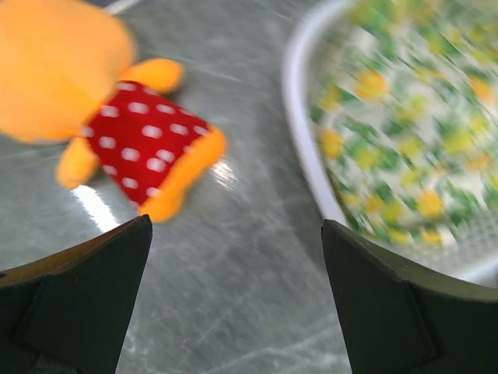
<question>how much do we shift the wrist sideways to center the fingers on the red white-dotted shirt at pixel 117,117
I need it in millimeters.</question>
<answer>84 mm to the left.</answer>
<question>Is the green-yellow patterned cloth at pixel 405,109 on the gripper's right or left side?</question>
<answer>Right.</answer>
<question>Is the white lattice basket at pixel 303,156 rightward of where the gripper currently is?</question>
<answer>Yes.</answer>
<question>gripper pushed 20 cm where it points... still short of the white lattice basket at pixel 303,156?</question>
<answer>No.</answer>
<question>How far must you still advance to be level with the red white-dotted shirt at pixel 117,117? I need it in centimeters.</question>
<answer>8.7 cm.</answer>
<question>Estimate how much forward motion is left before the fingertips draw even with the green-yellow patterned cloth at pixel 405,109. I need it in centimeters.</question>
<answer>11.0 cm.</answer>
